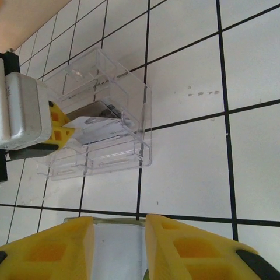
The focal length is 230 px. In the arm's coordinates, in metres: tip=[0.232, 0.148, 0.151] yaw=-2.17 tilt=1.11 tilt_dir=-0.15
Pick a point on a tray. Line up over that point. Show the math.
Tray: at (119, 158)
Spot straight below the gripper: (233, 242)
Offset right in the picture ≈ -0.113 m
Offset up in the picture ≈ 0.107 m
Picture right, in the arm's axes = (cos(yaw), sin(yaw)) = (cos(-2.17), sin(-2.17)) = (-0.564, -0.826)
Picture up, in the arm's axes = (-sin(yaw), cos(yaw)) = (0.826, -0.564)
Move = offset right * picture right + offset up * picture up = -0.113 * (-0.564, -0.826) + 0.107 * (0.826, -0.564) = (0.152, 0.033) m
Goal = tip + move = (0.232, 0.148) + (0.152, 0.033) = (0.384, 0.181) m
Distance to move = sqrt(0.152^2 + 0.033^2) = 0.156 m
Lined up before moving (within 0.02 m)? 0.156 >= 0.02, so no
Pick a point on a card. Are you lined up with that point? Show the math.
Card: at (97, 125)
Spot straight below the gripper: (233, 242)
Offset right in the picture ≈ -0.093 m
Offset up in the picture ≈ 0.122 m
Picture right, in the arm's axes = (cos(yaw), sin(yaw)) = (cos(-2.17), sin(-2.17)) = (-0.564, -0.826)
Picture up, in the arm's axes = (-sin(yaw), cos(yaw)) = (0.826, -0.564)
Move = offset right * picture right + offset up * picture up = -0.093 * (-0.564, -0.826) + 0.122 * (0.826, -0.564) = (0.153, 0.008) m
Goal = tip + move = (0.232, 0.148) + (0.153, 0.008) = (0.385, 0.156) m
Distance to move = sqrt(0.153^2 + 0.008^2) = 0.153 m
Lined up (within 0.02 m)? 0.153 >= 0.02, so no
